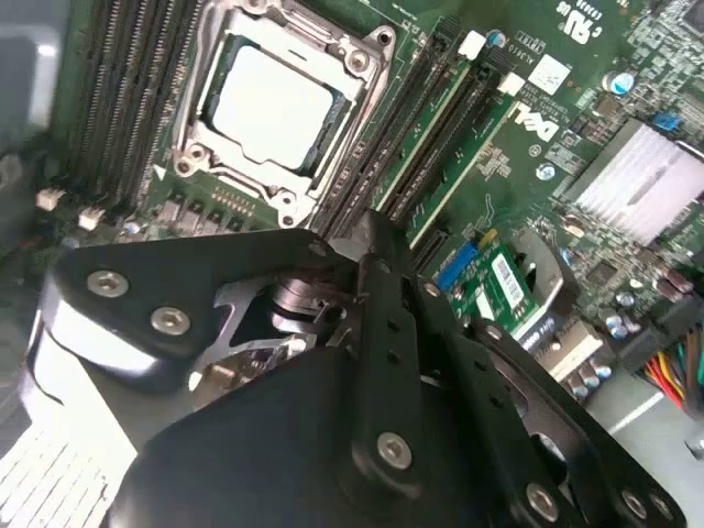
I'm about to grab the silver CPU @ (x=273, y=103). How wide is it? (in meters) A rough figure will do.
0.04 meters
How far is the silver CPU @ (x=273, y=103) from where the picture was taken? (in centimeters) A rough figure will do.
19 centimeters
